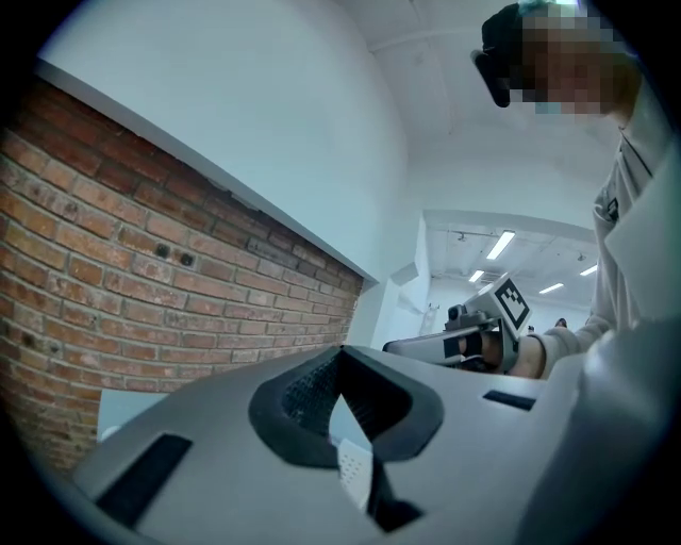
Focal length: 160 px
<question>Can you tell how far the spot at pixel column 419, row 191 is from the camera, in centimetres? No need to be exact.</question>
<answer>Close to 134 centimetres.</answer>
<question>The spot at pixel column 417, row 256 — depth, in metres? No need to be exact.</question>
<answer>1.16 metres.</answer>
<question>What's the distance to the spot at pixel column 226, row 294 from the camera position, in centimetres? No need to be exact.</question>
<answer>Somewhere near 45 centimetres.</answer>
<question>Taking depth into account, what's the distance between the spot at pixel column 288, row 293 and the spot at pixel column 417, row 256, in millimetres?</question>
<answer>I get 972 millimetres.</answer>
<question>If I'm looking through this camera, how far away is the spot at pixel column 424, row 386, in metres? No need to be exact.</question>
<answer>It's roughly 0.05 metres from the lens.</answer>
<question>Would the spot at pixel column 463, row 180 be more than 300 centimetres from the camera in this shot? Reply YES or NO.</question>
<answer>NO</answer>
